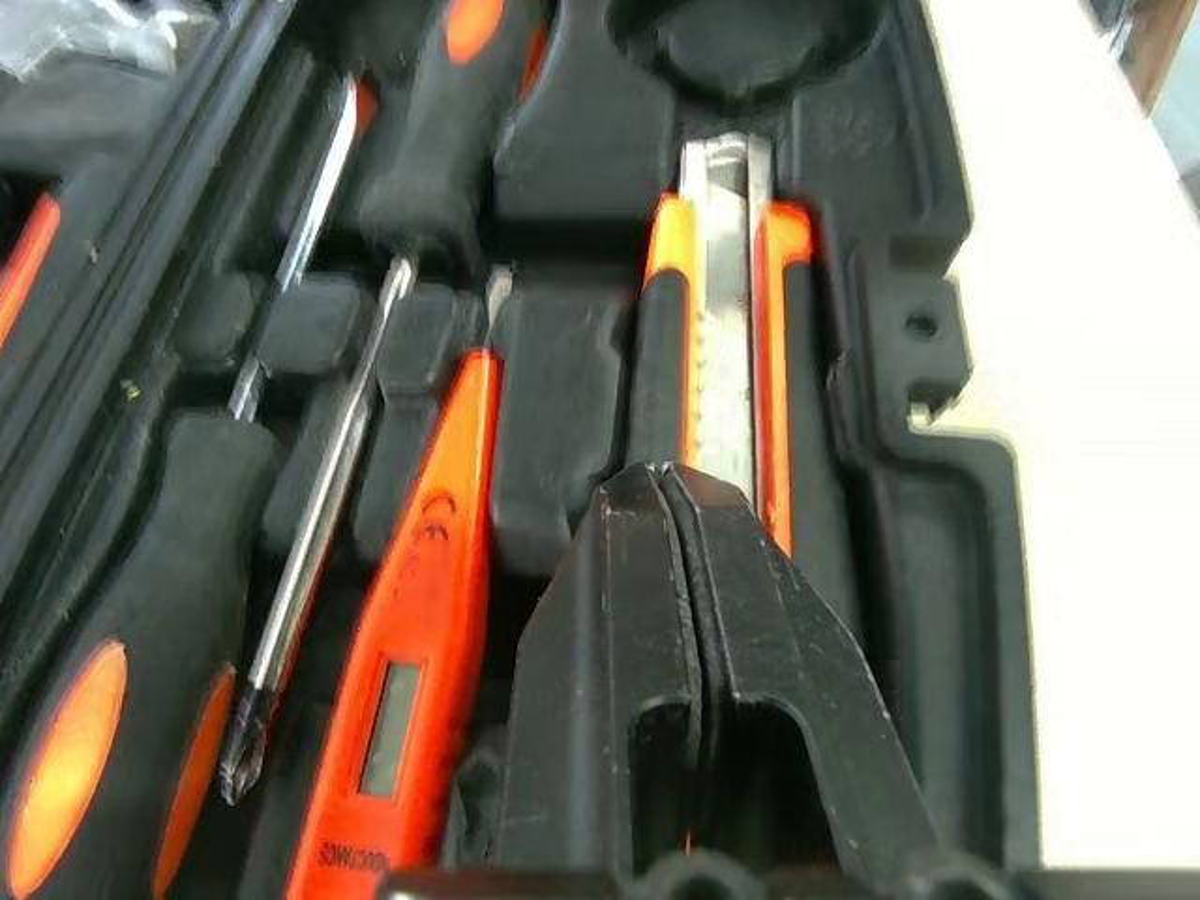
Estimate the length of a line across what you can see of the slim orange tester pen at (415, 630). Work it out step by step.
Physical size ≈ 1.7 cm
Opposite edges: (361, 617), (483, 648)
Apparent size = √((483 - 361)² + (648 - 617)²) = 126 px
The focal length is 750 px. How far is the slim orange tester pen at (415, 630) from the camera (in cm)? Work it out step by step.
Distance = focal length × physical size / apparent size = 750 × 1.7 / 126 = 10.1 cm
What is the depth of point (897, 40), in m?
0.137
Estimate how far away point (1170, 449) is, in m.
0.121
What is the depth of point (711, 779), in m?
0.061
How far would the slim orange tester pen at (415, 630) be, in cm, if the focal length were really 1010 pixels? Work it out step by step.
Distance = focal length × physical size / apparent size = 1010 × 1.7 / 126 = 13.6 cm
